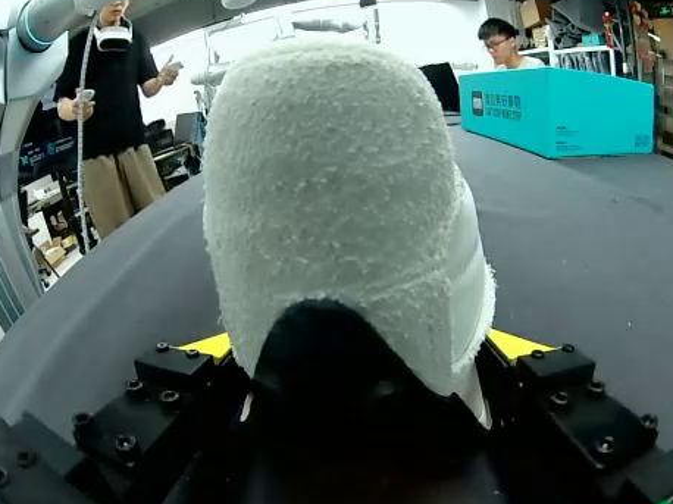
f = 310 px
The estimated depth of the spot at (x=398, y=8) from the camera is 3506 millimetres.
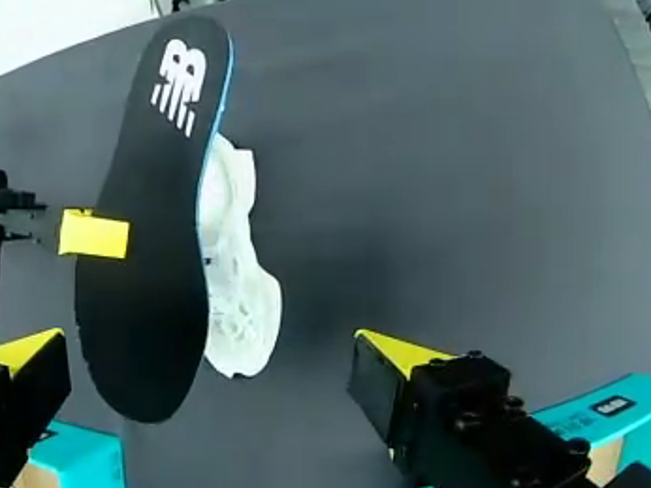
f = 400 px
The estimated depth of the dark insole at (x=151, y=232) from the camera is 214 millimetres.
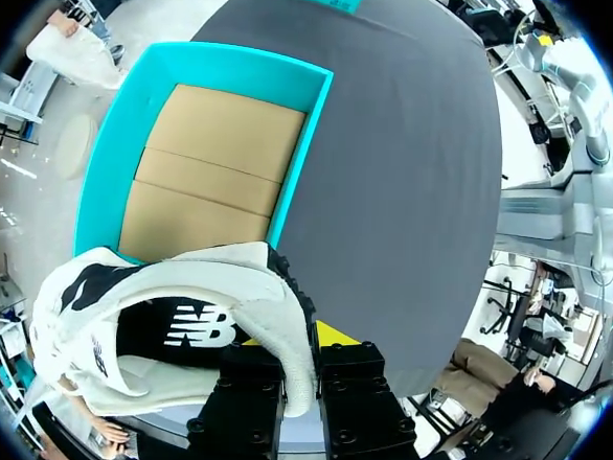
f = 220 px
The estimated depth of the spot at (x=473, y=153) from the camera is 479 millimetres.
